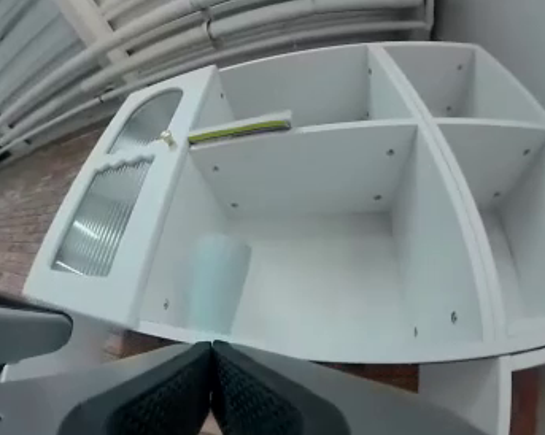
What's the distance from my viewpoint to the cup @ column 218, row 281?
A) 27.6 centimetres
B) 18.9 centimetres
A)
What margin of depth does the spot at column 21, row 153 have over the spot at column 232, row 292?
A) 126.8 centimetres
B) 83.2 centimetres
C) 54.6 centimetres
D) 193.2 centimetres
A)
closest to cam between the spot at column 264, row 199 and the spot at column 407, row 207?
A) the spot at column 407, row 207
B) the spot at column 264, row 199
A)
Could you figure out which of the spot at column 259, row 72 and the spot at column 24, row 99 is farther away?
A) the spot at column 259, row 72
B) the spot at column 24, row 99
B)
